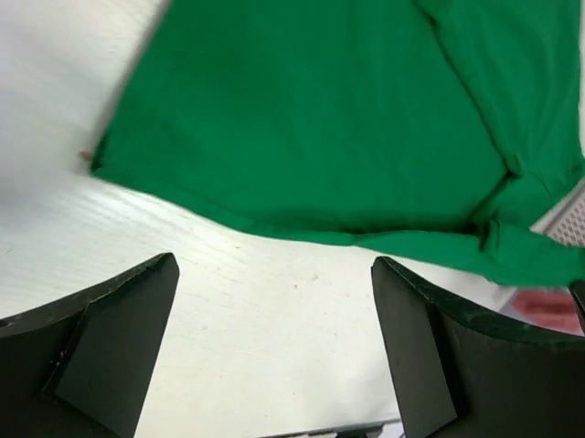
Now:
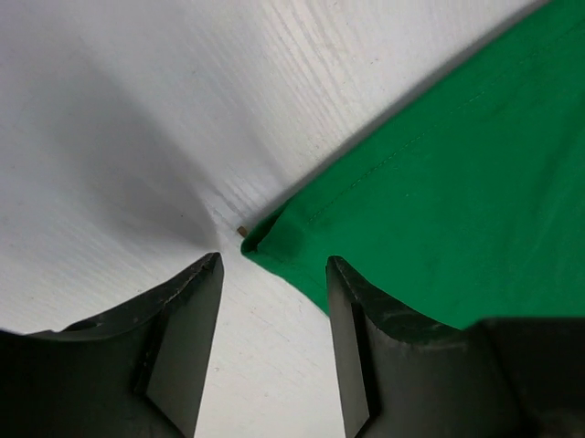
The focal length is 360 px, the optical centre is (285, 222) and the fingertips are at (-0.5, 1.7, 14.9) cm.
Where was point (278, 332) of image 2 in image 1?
[181, 257]
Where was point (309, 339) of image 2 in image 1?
[216, 255]
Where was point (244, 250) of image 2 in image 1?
[92, 172]
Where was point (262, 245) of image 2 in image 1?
[106, 158]
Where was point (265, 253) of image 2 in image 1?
[111, 166]
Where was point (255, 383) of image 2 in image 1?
[187, 318]
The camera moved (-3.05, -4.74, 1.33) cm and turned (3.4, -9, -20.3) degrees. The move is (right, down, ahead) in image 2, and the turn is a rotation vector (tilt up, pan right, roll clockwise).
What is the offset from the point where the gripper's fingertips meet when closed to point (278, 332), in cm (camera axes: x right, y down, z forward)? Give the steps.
Same point in image 1: (181, 257)
Lens distortion: small
With the camera's turn undone = (181, 257) rotated by (-3.4, 9, 20.3) degrees = (230, 249)
Disparity in y = 249 - 332 = -83 px
Pixels from centre = 249 - 222 = 27 px
Depth = (focal length * move down - pixels from centre * move ahead) / disparity = (360 * (-4.74) - 27 * 1.33) / (-83) = (-1706.4 - 35.91) / (-83) = -1742.31 / (-83) = 21.0 cm
Right of the camera = (x - centre x) * depth / focal length = (278 - 285) * 21.0 / 360 = -0.4 cm
Down from the camera = (y - centre y) * depth / focal length = (332 - 222) * 21.0 / 360 = 6.4 cm
Offset = (right, down, depth) - fingertips = (-0.4, 6.4, 21.0) - (-0.5, 1.7, 14.9) = (0.1, 4.7, 6.1) cm
If I closed now, would that point be between the fingertips? no
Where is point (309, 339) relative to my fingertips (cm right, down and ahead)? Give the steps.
Same point in image 1: (216, 255)
Lens distortion: small
With the camera's turn undone = (216, 255) rotated by (-3.4, 9, 20.3) degrees = (261, 260)
Disparity in y = 260 - 339 = -79 px
Pixels from centre = 260 - 222 = 38 px
Depth = (focal length * move down - pixels from centre * move ahead) / disparity = (360 * (-4.74) - 38 * 1.33) / (-79) = (-1706.4 - 50.54) / (-79) = -1756.94 / (-79) = 22.2 cm
Right of the camera = (x - centre x) * depth / focal length = (309 - 285) * 22.2 / 360 = 1.5 cm
Down from the camera = (y - centre y) * depth / focal length = (339 - 222) * 22.2 / 360 = 7.2 cm
Offset = (right, down, depth) - fingertips = (1.5, 7.2, 22.2) - (-0.5, 1.7, 14.9) = (2.0, 5.5, 7.3) cm
If I closed now, would that point be between the fingertips? no
